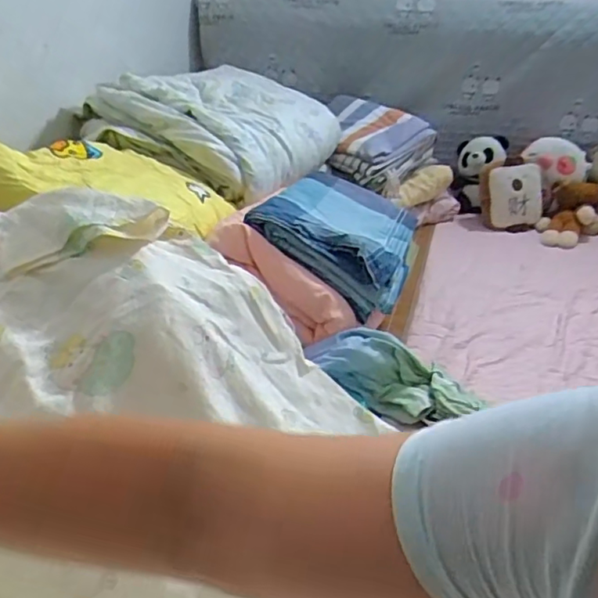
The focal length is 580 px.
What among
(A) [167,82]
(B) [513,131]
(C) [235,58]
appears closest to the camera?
(A) [167,82]

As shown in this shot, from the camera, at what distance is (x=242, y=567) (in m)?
0.274

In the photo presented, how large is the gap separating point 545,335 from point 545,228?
1.992 feet

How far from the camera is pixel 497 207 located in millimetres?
1692

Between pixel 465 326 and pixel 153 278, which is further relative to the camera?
pixel 465 326

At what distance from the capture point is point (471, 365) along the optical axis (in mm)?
1091

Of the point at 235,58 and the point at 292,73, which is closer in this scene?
the point at 292,73

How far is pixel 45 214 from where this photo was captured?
0.617 meters

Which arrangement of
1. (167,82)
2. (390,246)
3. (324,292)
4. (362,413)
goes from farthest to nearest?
(167,82)
(390,246)
(324,292)
(362,413)

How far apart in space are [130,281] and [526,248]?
51.95 inches

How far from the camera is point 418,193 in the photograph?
5.497ft

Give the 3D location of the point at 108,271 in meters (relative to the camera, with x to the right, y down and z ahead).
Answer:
(-0.185, -0.026, 0.565)

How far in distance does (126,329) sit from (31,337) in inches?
3.31

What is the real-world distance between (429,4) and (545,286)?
1.056 meters

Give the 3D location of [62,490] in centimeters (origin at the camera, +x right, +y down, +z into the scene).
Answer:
(-12.6, 10.2, 30.9)

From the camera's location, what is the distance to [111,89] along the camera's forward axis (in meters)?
1.258

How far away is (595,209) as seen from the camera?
67.16 inches

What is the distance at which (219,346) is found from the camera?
1.908ft

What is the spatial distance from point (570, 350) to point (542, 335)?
68 mm

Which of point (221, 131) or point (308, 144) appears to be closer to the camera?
point (221, 131)

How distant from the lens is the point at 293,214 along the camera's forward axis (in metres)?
1.010

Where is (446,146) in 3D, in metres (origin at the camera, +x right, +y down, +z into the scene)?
(0.481, -0.496, 1.893)

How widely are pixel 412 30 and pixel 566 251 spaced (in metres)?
0.927
